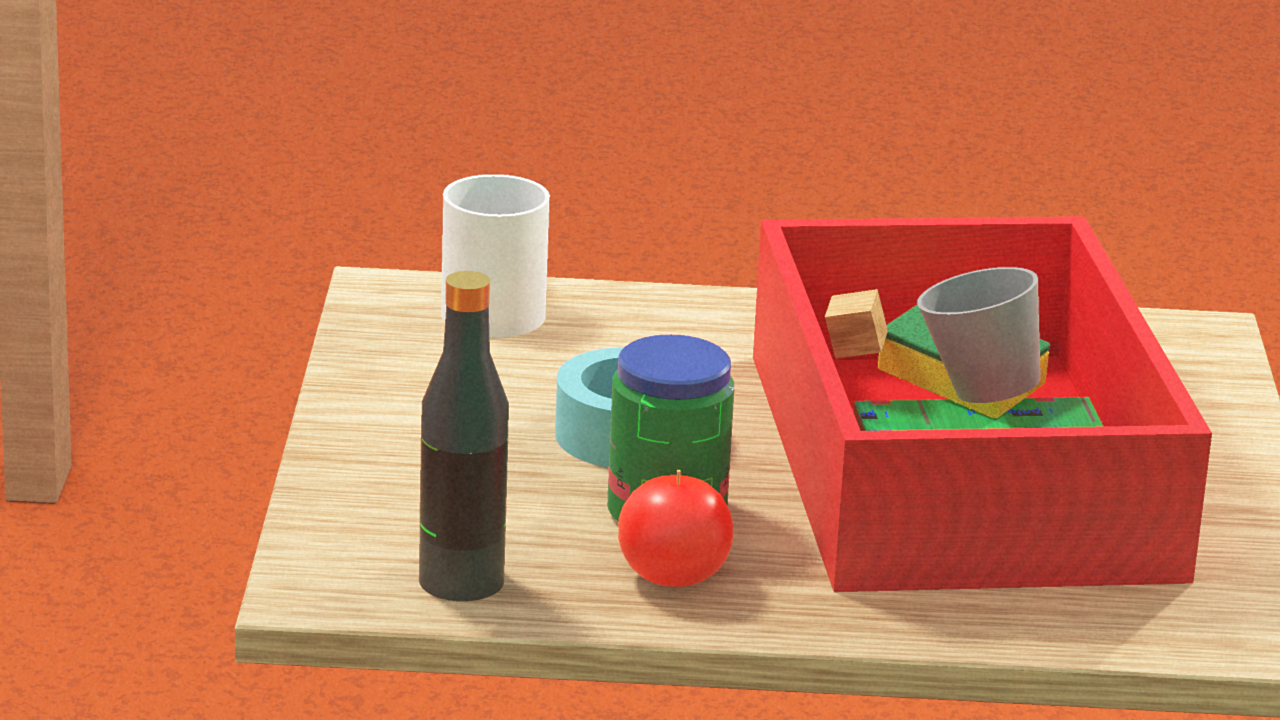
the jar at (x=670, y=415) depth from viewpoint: 2.46 meters.
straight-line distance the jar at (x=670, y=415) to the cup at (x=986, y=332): 0.24 meters.
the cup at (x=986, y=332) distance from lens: 2.50 meters.
